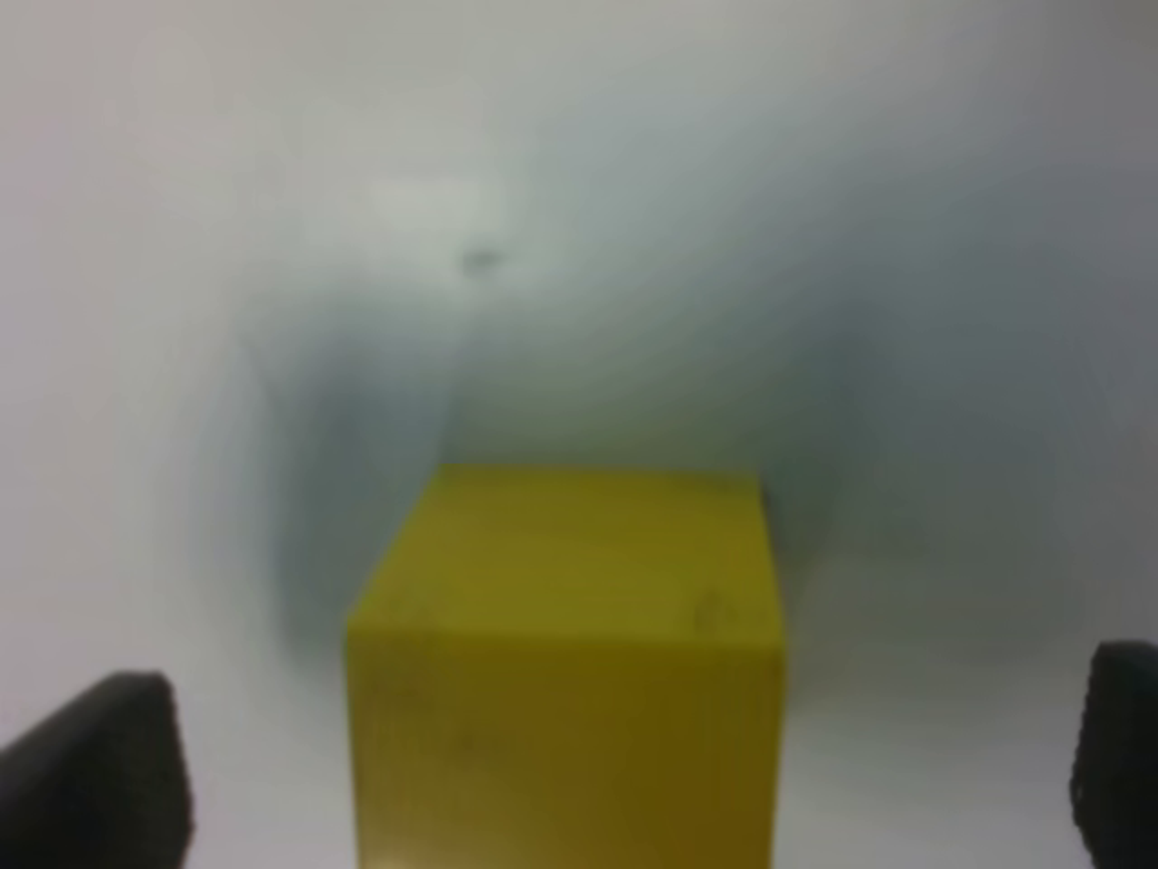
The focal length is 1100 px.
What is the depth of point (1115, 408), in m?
0.137
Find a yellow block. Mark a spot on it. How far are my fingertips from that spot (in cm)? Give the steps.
Where the fingertips would meet: pixel (605, 710), depth ≈ 12.0 cm
Yellow block: pixel (565, 643), depth ≈ 10.1 cm
Forward = object depth - fingertip depth = 10.1 - 12.0 = -1.9 cm
Right of the fingertips ≈ -0.4 cm
Down from the fingertips ≈ -1.1 cm
Total distance = √(forward² + right² + down²) = √((-1.9)² + (-0.4)² + (-1.1)²) = 2.2 cm
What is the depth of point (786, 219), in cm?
13.2
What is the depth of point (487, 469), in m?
0.144
